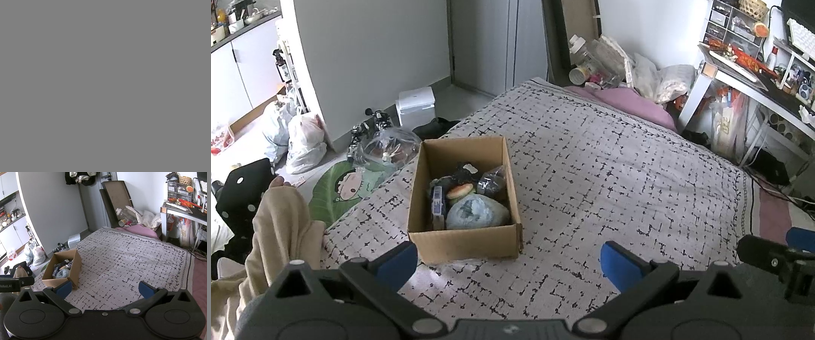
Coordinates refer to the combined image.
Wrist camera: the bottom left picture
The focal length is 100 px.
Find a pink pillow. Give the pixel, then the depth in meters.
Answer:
(140, 231), 0.745 meters

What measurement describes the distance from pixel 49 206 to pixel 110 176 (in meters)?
0.934

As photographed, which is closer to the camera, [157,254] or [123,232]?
[157,254]

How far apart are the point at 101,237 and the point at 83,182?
3.245 feet

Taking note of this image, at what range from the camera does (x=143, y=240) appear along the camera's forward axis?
2.123 feet

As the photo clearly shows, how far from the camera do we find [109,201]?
862 millimetres

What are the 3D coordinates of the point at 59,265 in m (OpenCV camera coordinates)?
(-0.240, 0.053, 0.531)

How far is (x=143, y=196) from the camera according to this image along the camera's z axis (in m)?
0.934

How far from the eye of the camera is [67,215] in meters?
1.524

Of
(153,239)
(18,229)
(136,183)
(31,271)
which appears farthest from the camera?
(18,229)

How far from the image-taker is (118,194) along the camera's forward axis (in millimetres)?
944

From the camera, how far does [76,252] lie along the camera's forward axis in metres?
0.535

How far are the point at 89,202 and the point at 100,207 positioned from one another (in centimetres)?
25.4

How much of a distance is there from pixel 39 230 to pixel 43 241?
7.36 inches

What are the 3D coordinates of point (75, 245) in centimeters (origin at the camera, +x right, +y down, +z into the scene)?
(-20.7, -7.4, 74.3)

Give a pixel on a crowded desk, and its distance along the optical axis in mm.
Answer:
[185, 210], 433 mm

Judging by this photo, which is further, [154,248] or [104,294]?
[154,248]

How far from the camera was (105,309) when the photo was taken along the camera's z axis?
35.4 cm

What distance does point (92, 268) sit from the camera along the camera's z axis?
55.2cm
